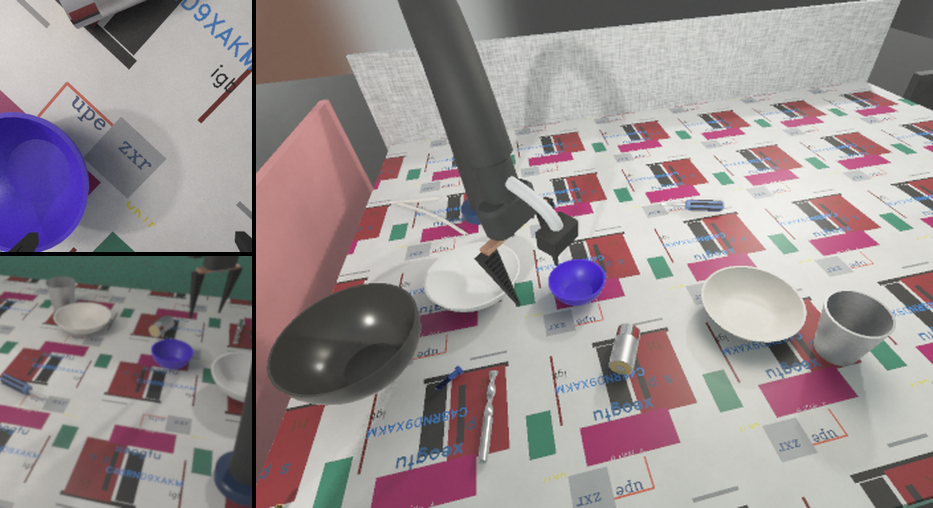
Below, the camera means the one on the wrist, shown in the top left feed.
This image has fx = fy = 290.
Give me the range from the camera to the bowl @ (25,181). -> 21.3 cm
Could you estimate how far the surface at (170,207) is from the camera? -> 20.6 cm
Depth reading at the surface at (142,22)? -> 19.3 cm
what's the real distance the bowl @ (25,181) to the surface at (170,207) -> 10.8 cm
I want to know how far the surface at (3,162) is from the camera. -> 21.1 cm
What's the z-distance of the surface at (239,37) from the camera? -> 18.6 cm
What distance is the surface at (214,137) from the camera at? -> 19.6 cm
